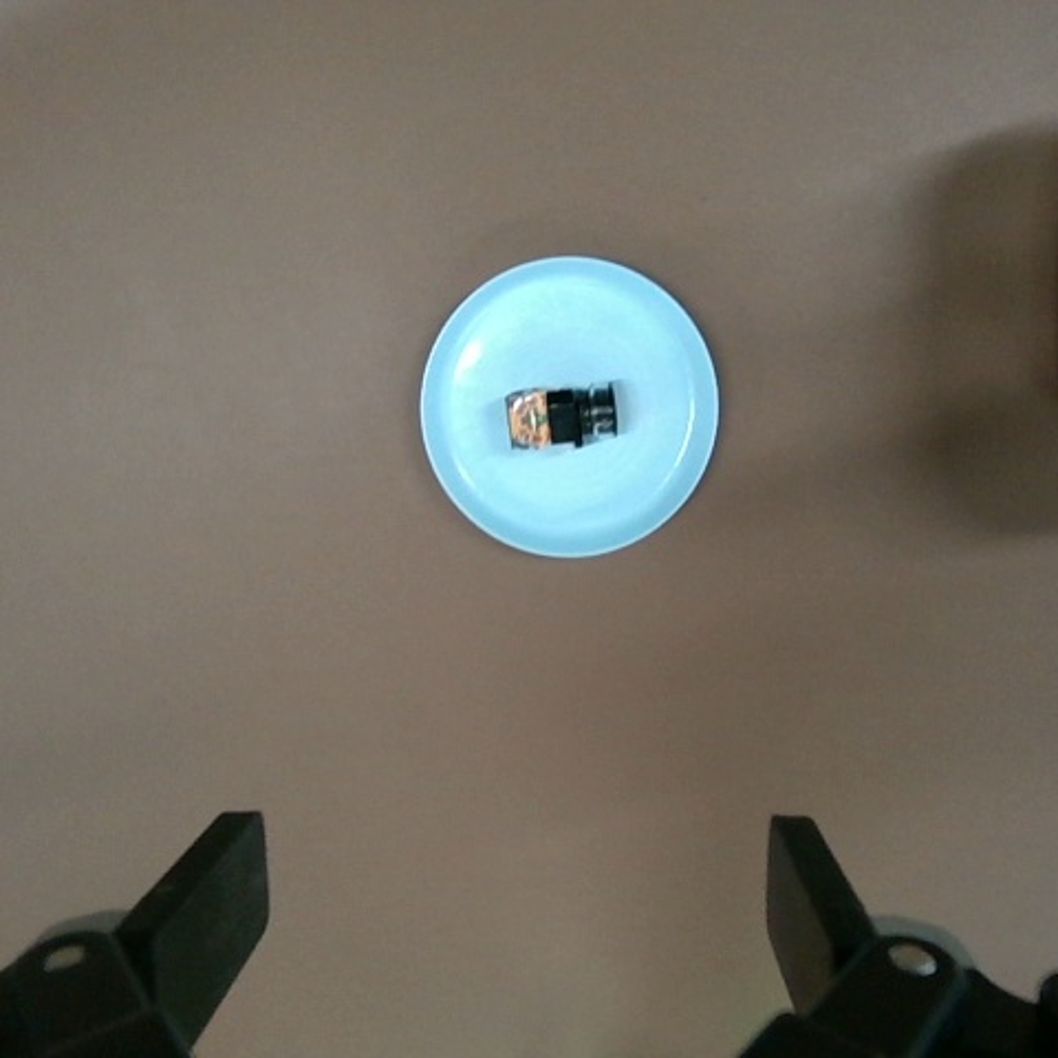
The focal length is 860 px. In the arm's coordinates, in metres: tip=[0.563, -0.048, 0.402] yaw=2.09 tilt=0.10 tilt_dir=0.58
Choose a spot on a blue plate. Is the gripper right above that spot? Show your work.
Blue plate: pixel (569, 499)
Going straight down, the gripper lands at: (551, 520)
Offset right in the picture ≈ 0.012 m
Offset up in the picture ≈ 0.014 m
Picture right, in the arm's axes = (cos(yaw), sin(yaw)) = (cos(2.09), sin(2.09)) = (-0.496, 0.868)
Picture up, in the arm's axes = (-sin(yaw), cos(yaw)) = (-0.868, -0.496)
Move = offset right * picture right + offset up * picture up = 0.012 * (-0.496, 0.868) + 0.014 * (-0.868, -0.496) = (-0.018, 0.003) m
Target = tip + move = (0.563, -0.048) + (-0.018, 0.003) = (0.545, -0.045) m
Distance to move = sqrt((-0.018)^2 + 0.003^2) = 0.018 m
Lined up (within 0.02 m)? 0.018 < 0.02, so yes
